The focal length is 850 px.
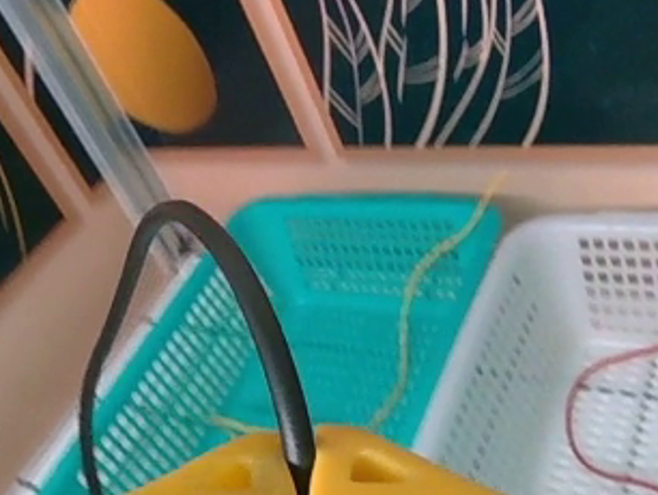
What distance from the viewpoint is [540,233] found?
2.089 ft

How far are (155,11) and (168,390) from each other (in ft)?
1.137

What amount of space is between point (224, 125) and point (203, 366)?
252 millimetres

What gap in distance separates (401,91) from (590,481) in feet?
1.092

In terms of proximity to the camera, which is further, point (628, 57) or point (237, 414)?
point (237, 414)

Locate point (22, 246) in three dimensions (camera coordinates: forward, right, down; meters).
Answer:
(0.852, -0.313, -0.001)

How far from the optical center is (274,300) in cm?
81.6

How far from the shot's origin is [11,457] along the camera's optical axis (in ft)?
2.784

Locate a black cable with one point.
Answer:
[241,291]

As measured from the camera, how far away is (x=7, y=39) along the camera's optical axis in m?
0.814

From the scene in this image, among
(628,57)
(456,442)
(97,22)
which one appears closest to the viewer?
(456,442)

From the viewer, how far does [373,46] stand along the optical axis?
69.6 cm

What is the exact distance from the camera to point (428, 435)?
1.763ft

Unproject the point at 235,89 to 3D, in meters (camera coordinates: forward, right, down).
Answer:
(0.804, -0.090, -0.152)

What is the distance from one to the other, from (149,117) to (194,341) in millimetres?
281

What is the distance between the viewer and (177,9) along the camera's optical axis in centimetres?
76.1

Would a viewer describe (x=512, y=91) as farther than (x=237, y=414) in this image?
No

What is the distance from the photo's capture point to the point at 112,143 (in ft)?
3.004
